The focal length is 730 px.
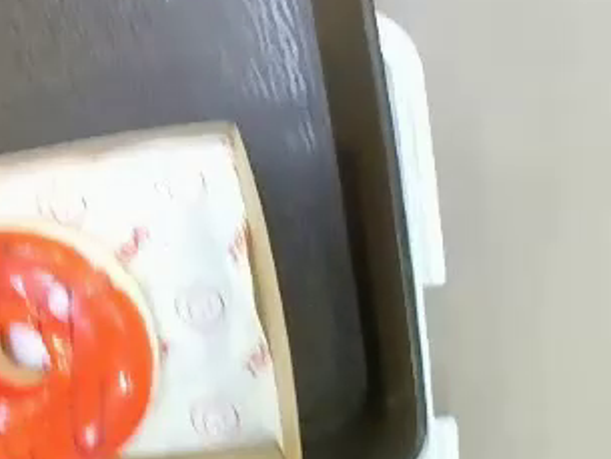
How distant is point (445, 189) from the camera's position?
1.563 ft

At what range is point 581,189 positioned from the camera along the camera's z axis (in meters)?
0.48

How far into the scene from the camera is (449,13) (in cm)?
45.6

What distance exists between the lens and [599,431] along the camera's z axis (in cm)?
50.9

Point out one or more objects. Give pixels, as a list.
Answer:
- red donut (29, 351)

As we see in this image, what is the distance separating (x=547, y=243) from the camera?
1.584 ft

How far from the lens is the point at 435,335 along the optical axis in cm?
49.5

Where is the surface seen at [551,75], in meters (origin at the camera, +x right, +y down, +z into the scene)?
(0.164, -0.105, 0.463)

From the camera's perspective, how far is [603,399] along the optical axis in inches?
19.86

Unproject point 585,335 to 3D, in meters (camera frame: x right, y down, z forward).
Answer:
(0.203, 0.072, 0.495)

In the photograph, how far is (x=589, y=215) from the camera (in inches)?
18.88
